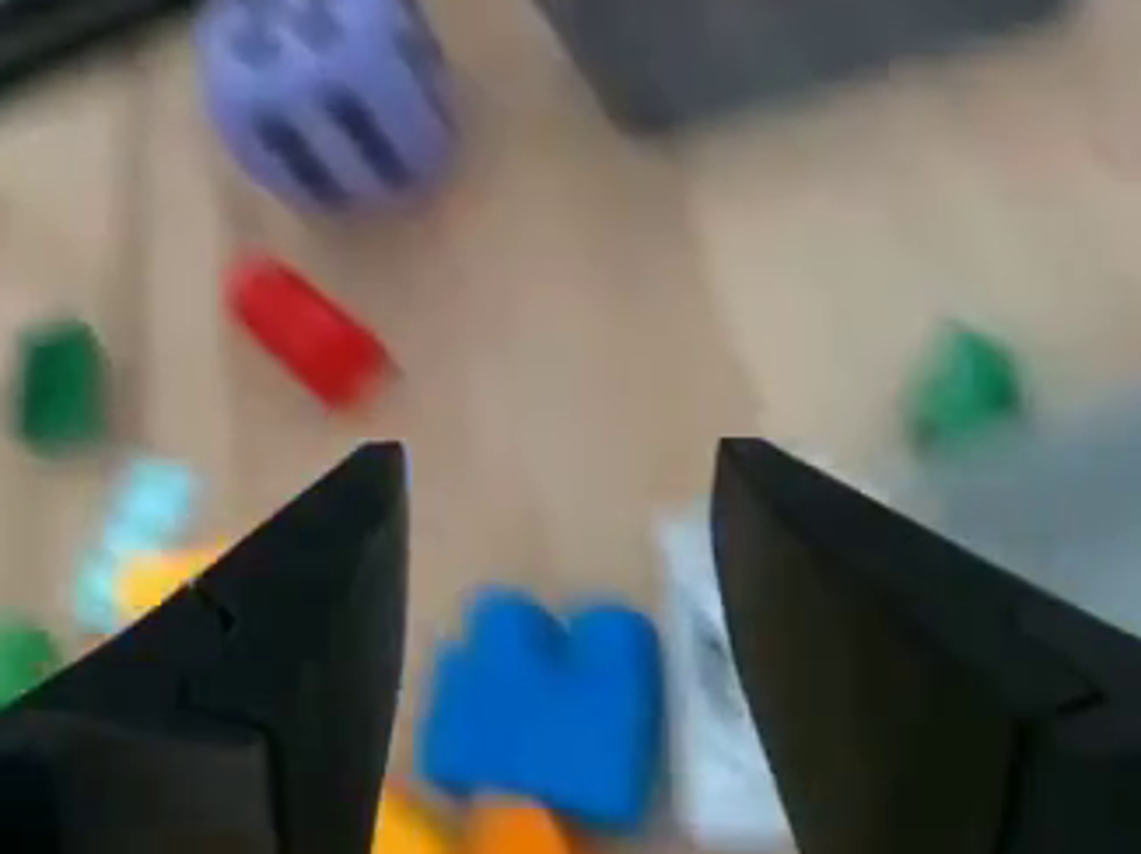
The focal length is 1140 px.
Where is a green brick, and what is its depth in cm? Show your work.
Location: (64, 358)
Endpoints: (61, 323), (61, 453)
Span in pixels = 453 − 323 = 130 px
True span ≈ 5.4 cm
Distance = focal length × true span ÷ span in pixels = 1140 × 5.4 ÷ 130 = 47.4 cm
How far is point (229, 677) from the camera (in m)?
0.062
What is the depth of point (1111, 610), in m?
0.301
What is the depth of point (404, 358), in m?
0.434
